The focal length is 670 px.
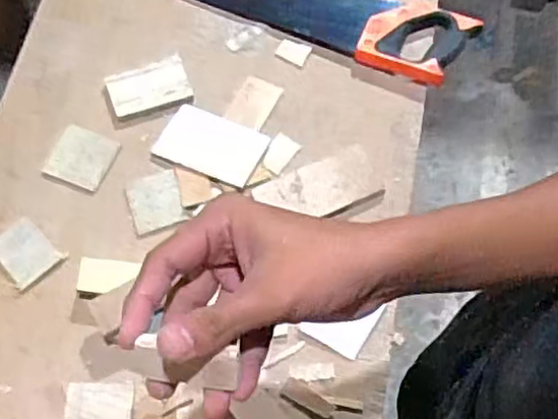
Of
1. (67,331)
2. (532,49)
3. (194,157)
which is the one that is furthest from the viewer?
(532,49)

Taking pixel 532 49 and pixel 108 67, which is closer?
pixel 108 67

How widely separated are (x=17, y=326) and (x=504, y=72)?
56.56 inches

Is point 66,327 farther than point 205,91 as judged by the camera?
No

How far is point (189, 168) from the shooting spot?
0.828 meters

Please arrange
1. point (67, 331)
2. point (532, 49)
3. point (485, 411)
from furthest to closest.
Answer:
1. point (532, 49)
2. point (67, 331)
3. point (485, 411)

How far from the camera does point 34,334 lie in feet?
2.446

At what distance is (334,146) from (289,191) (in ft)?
0.279

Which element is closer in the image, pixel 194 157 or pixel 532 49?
pixel 194 157

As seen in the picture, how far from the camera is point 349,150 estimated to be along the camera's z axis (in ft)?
2.742

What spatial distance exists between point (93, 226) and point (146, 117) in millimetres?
153

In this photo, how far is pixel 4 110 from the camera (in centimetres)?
84.2

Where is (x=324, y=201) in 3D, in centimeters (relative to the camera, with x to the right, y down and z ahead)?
(5.6, -0.8, 79.9)

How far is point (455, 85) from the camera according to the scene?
1.761m

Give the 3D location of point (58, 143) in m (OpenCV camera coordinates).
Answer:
(-0.264, -0.078, 0.839)

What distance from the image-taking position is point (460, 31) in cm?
90.0

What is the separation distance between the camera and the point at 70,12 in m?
0.890

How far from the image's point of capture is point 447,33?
0.909 m

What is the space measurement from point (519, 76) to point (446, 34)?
976mm

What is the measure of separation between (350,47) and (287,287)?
2.087 feet

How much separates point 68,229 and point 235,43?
325mm

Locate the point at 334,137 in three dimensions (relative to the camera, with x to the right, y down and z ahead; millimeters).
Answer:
(72, -89, 844)

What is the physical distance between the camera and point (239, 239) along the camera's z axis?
0.343 meters
